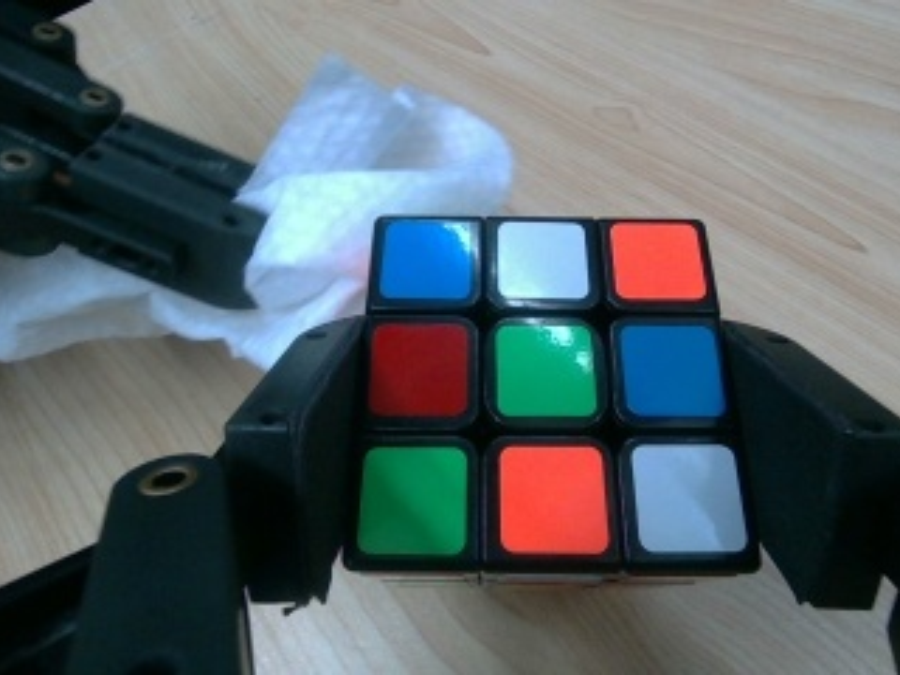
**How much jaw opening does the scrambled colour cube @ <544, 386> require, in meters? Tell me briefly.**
Just about 0.049 metres.

